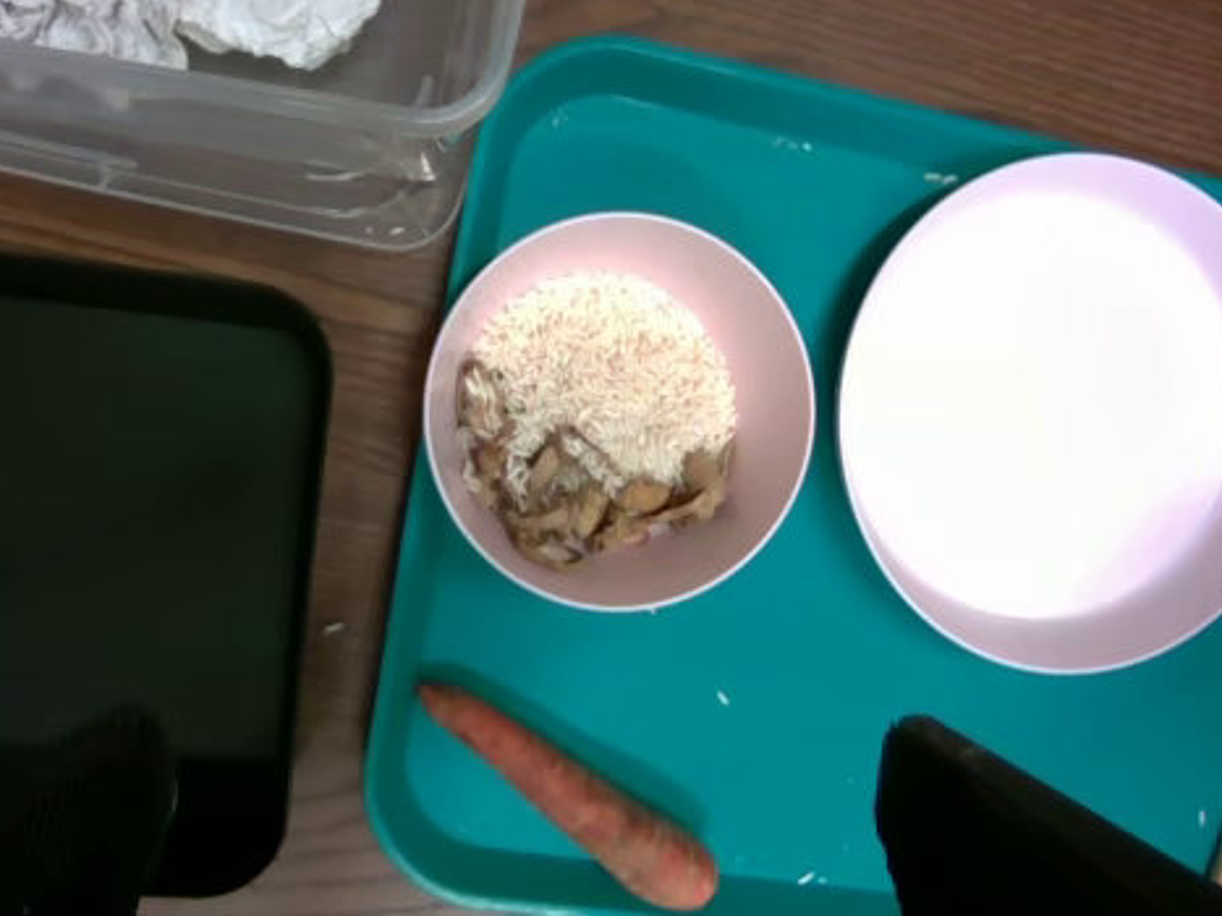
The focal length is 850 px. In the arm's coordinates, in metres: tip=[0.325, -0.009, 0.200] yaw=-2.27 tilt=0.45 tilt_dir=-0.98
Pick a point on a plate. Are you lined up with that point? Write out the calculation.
Plate: pixel (1076, 380)
Spot straight below the gripper: (449, 529)
Gap right in the picture ≈ 0.240 m
Gap up in the picture ≈ 0.055 m
Picture right, in the arm's axes = (cos(yaw), sin(yaw)) = (cos(-2.27), sin(-2.27)) = (-0.644, -0.765)
Picture up, in the arm's axes = (-sin(yaw), cos(yaw)) = (0.765, -0.644)
Move = gap right * picture right + gap up * picture up = 0.240 * (-0.644, -0.765) + 0.055 * (0.765, -0.644) = (-0.112, -0.219) m
Goal = tip + move = (0.325, -0.009) + (-0.112, -0.219) = (0.213, -0.228) m
Length of the move = sqrt((-0.112)^2 + (-0.219)^2) = 0.246 m
Lined up (within 0.02 m)? 0.246 >= 0.02, so no
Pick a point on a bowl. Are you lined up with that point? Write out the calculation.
Bowl: pixel (650, 247)
Spot straight below the gripper: (449, 529)
Gap right in the picture ≈ 0.061 m
Gap up in the picture ≈ 0.093 m
Picture right, in the arm's axes = (cos(yaw), sin(yaw)) = (cos(-2.27), sin(-2.27)) = (-0.644, -0.765)
Picture up, in the arm's axes = (-sin(yaw), cos(yaw)) = (0.765, -0.644)
Move = gap right * picture right + gap up * picture up = 0.061 * (-0.644, -0.765) + 0.093 * (0.765, -0.644) = (0.032, -0.107) m
Goal = tip + move = (0.325, -0.009) + (0.032, -0.107) = (0.357, -0.116) m
Length of the move = sqrt(0.032^2 + (-0.107)^2) = 0.112 m
Lined up (within 0.02 m)? 0.112 >= 0.02, so no
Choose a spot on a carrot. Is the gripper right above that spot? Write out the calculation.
Carrot: pixel (639, 846)
Spot straight below the gripper: (449, 529)
Gap right in the picture ≈ 0.064 m
Gap up in the picture ≈ -0.106 m
Picture right, in the arm's axes = (cos(yaw), sin(yaw)) = (cos(-2.27), sin(-2.27)) = (-0.644, -0.765)
Picture up, in the arm's axes = (-sin(yaw), cos(yaw)) = (0.765, -0.644)
Move = gap right * picture right + gap up * picture up = 0.064 * (-0.644, -0.765) + (-0.106) * (0.765, -0.644) = (-0.122, 0.019) m
Goal = tip + move = (0.325, -0.009) + (-0.122, 0.019) = (0.203, 0.010) m
Length of the move = sqrt((-0.122)^2 + 0.019^2) = 0.123 m
Lined up (within 0.02 m)? 0.123 >= 0.02, so no
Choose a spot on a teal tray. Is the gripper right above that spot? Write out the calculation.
Teal tray: pixel (802, 166)
Spot straight below the gripper: (449, 529)
Gap right in the picture ≈ 0.127 m
Gap up in the picture ≈ 0.132 m
Picture right, in the arm's axes = (cos(yaw), sin(yaw)) = (cos(-2.27), sin(-2.27)) = (-0.644, -0.765)
Picture up, in the arm's axes = (-sin(yaw), cos(yaw)) = (0.765, -0.644)
Move = gap right * picture right + gap up * picture up = 0.127 * (-0.644, -0.765) + 0.132 * (0.765, -0.644) = (0.019, -0.182) m
Goal = tip + move = (0.325, -0.009) + (0.019, -0.182) = (0.344, -0.191) m
Length of the move = sqrt(0.019^2 + (-0.182)^2) = 0.183 m
Lined up (within 0.02 m)? 0.183 >= 0.02, so no
